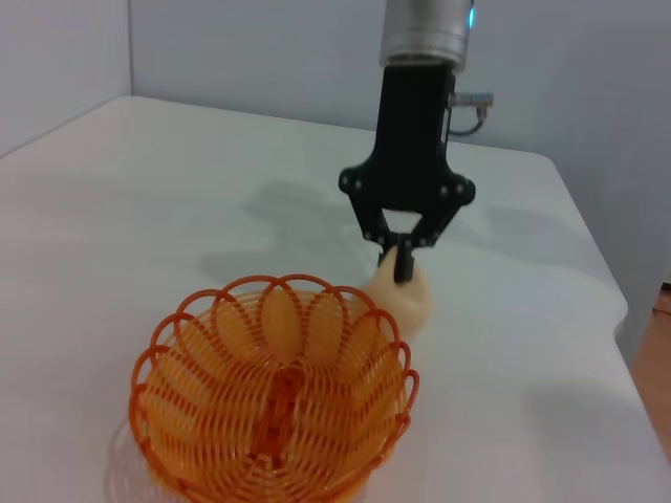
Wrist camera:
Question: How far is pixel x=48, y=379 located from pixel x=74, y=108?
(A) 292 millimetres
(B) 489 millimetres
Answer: (B)

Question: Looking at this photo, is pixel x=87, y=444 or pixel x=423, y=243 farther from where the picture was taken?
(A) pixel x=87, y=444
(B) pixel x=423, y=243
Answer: (B)

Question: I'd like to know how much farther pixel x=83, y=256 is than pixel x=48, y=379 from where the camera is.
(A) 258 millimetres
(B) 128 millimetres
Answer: (B)

